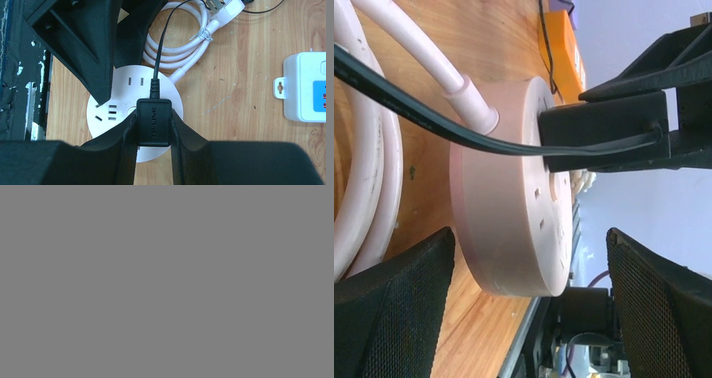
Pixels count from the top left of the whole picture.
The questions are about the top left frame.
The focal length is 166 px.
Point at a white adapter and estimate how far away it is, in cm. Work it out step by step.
Location: (305, 86)
Endpoints: (299, 53), (299, 121)
Apparent size = 121 - 53 = 68 px
Real size ≈ 7.7 cm
Distance = focal length * real size / apparent size = 166 * 7.7 / 68 = 18.8 cm
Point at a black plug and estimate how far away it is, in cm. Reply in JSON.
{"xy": [153, 121], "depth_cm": 11.9}
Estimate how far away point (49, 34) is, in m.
0.130
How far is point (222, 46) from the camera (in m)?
0.221
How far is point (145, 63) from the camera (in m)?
0.226
